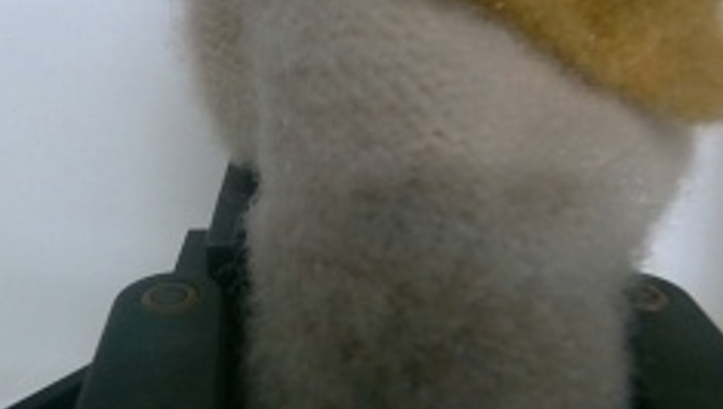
Find the distance between the fuzzy white sock @ 438,219 and the camera. No need to be exact. Reply in plain English.
=> Measured from the camera, the fuzzy white sock @ 438,219 is 0.06 metres away.
Find the distance between pixel 703,321 and the camera. No need to be exact. Reply in plain English.
=> Measured from the camera, pixel 703,321 is 0.08 metres away.
Find the distance between pixel 56,404 and the camera. No need to be exact. Reply in plain English.
=> Measured from the camera, pixel 56,404 is 0.07 metres away.
Find the distance between pixel 379,75 and the camera. No need to be exact. Reply in plain English.
=> Measured from the camera, pixel 379,75 is 0.07 metres away.
Find the distance between pixel 659,93 and the camera. No need to be exact. Reply in plain English.
=> Measured from the camera, pixel 659,93 is 0.07 metres away.
